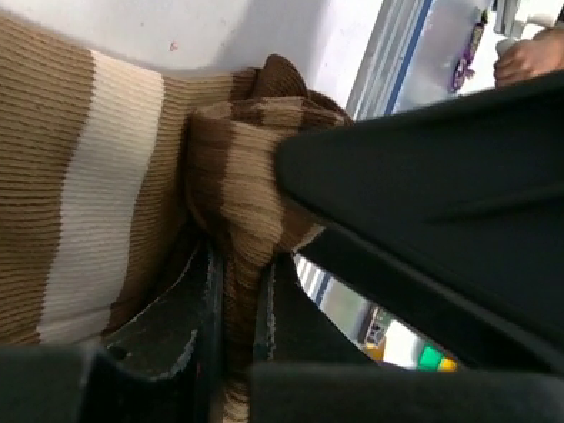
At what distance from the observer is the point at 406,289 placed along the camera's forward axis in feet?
0.544

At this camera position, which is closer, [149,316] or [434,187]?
[149,316]

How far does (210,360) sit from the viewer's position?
7.3cm

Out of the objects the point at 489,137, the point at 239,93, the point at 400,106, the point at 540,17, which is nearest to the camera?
the point at 489,137

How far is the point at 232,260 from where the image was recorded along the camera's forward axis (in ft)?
0.408

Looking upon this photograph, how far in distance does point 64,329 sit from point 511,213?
94 mm

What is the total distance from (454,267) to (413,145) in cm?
2.8

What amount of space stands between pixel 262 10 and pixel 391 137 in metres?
0.054

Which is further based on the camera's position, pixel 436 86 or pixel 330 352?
pixel 436 86

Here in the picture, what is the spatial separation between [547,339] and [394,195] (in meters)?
0.041

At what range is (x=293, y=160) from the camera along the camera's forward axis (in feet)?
0.401

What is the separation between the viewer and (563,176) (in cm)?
11.9

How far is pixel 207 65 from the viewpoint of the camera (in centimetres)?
13.3

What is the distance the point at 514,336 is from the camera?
0.372 feet

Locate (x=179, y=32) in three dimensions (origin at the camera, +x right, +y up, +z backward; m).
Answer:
(-0.022, 0.038, -0.117)

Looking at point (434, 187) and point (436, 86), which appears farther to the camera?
point (436, 86)

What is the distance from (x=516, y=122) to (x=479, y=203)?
0.069 feet

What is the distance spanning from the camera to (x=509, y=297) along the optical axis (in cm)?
11.4

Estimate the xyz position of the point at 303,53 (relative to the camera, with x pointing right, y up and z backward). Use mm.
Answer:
(7, 54, -189)

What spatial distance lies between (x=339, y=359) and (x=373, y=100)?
24.5cm

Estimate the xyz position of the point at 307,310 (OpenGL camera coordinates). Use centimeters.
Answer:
(0.4, -1.7, -9.7)

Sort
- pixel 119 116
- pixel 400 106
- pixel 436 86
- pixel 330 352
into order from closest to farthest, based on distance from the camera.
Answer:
pixel 330 352 < pixel 119 116 < pixel 400 106 < pixel 436 86

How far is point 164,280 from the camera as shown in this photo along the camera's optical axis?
0.463 feet
